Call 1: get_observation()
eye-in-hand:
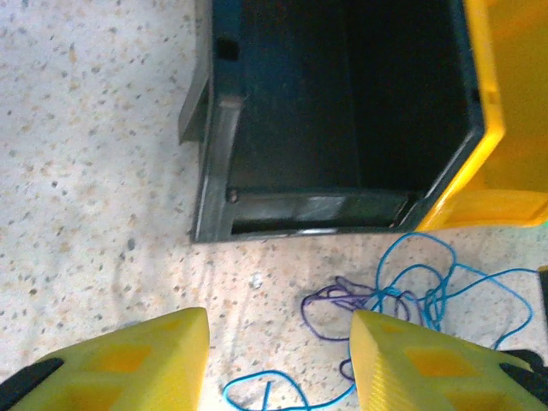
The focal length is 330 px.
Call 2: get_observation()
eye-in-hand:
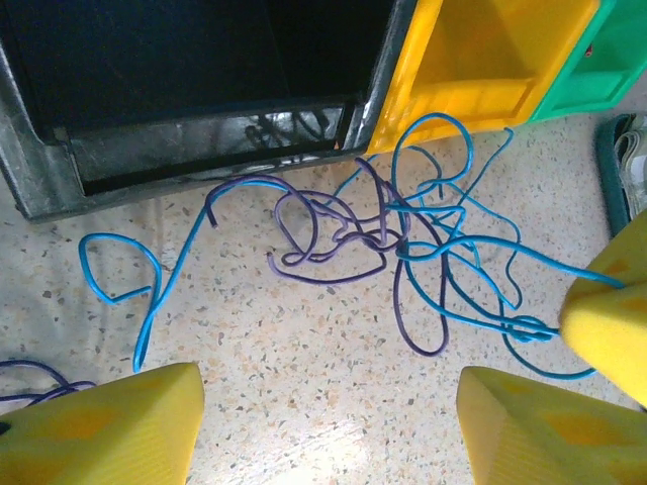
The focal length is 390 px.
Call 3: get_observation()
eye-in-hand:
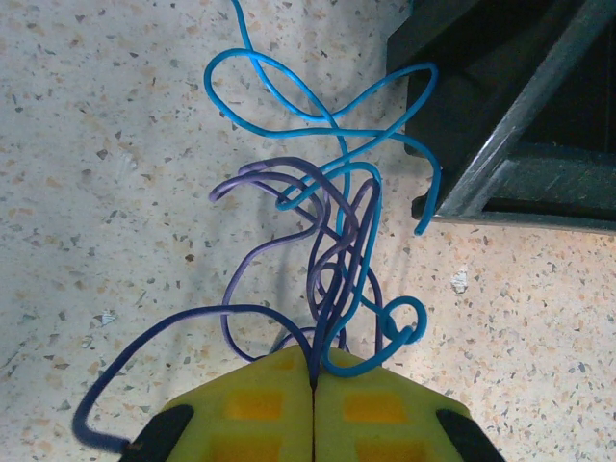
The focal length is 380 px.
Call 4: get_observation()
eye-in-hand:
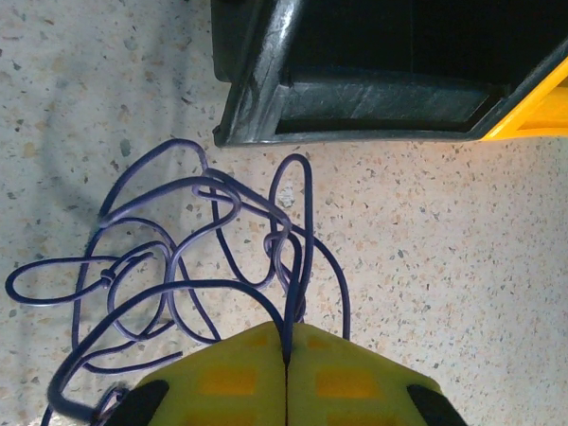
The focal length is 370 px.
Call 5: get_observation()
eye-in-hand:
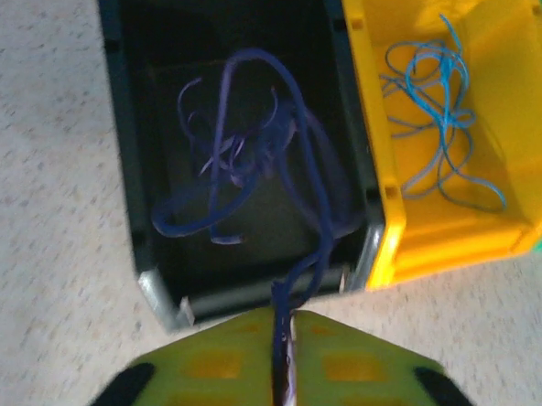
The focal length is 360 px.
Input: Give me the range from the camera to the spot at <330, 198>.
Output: It's roughly 21.2 cm from the lens.
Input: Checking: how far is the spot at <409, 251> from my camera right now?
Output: 21.1 cm or so.
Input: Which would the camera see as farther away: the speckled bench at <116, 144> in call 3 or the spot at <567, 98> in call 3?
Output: The spot at <567, 98> in call 3 is more distant.
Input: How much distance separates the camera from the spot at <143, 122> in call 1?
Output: Around 16.4 cm.
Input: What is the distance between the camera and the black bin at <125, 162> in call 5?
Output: The camera is 16.1 cm from the black bin at <125, 162> in call 5.
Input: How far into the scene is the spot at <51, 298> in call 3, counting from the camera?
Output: 10.1 cm from the camera.
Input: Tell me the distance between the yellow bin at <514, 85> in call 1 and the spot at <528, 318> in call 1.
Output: My estimate is 17.8 cm.
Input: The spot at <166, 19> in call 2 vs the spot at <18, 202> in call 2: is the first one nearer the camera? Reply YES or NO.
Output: NO
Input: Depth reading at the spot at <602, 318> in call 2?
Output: The camera is 9.3 cm from the spot at <602, 318> in call 2.
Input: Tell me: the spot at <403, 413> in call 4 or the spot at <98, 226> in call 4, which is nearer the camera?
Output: It's the spot at <403, 413> in call 4.
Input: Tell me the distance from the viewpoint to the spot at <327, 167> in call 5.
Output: Depth: 21.2 cm.
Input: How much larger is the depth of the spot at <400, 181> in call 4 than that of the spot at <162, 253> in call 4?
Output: Depth difference is 5.4 cm.
